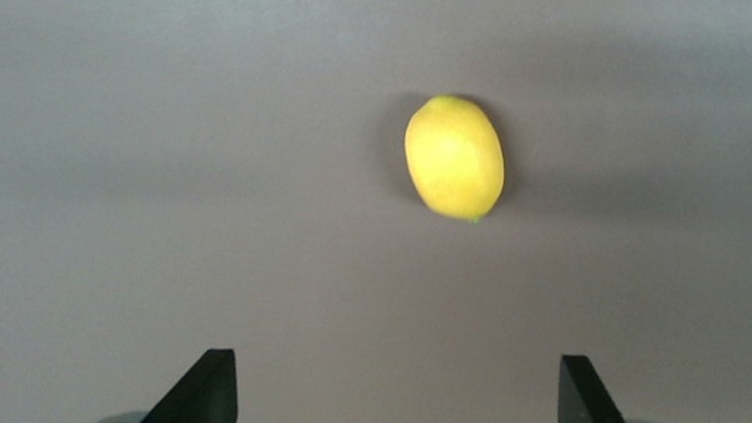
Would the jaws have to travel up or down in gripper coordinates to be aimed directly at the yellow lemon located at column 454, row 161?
Up.
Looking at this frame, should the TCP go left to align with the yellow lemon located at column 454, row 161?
No.
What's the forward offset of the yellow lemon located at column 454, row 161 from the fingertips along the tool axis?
18.0cm.
